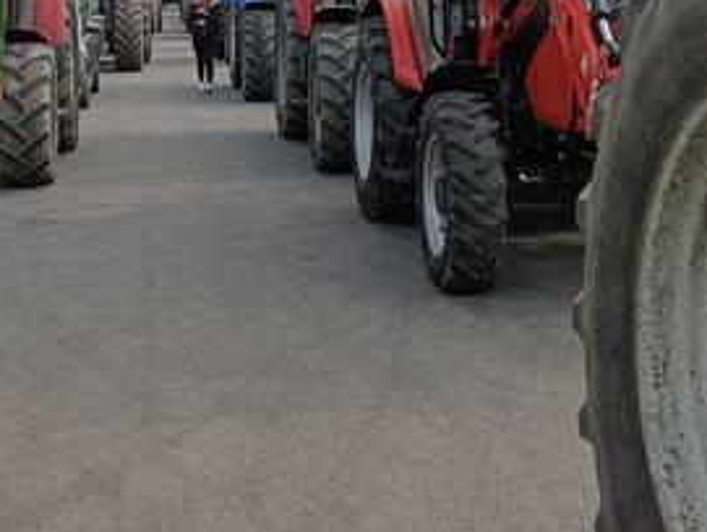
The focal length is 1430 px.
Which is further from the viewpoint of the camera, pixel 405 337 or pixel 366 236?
pixel 366 236

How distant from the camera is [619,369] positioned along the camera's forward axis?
101 inches

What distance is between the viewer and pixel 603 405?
2592 millimetres

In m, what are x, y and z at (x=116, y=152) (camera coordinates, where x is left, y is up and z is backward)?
(1.99, 0.95, -11.88)

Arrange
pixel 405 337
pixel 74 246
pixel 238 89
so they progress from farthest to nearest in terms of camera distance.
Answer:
pixel 238 89 > pixel 74 246 > pixel 405 337

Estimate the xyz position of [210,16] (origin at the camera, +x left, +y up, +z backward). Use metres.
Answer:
(1.92, 3.34, -18.98)

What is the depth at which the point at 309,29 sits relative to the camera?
11.9 metres

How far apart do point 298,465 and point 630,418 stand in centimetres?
205

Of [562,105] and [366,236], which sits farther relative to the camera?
[366,236]

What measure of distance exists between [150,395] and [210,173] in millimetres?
5589

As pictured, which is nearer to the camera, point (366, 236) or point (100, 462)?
point (100, 462)

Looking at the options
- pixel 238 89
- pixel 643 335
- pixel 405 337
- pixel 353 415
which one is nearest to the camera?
pixel 643 335

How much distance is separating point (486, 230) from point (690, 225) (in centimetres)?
402

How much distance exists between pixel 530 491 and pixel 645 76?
2207 mm

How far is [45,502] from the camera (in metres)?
4.14

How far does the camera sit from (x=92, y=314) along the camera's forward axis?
249 inches

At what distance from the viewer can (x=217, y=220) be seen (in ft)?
28.2

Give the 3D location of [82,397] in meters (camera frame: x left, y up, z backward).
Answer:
(0.97, -0.47, -5.12)

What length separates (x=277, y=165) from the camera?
11048mm

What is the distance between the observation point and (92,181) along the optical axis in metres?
10.2

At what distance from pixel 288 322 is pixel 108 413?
55.9 inches

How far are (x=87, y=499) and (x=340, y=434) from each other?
3.13 feet

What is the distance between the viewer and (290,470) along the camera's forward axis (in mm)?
4425
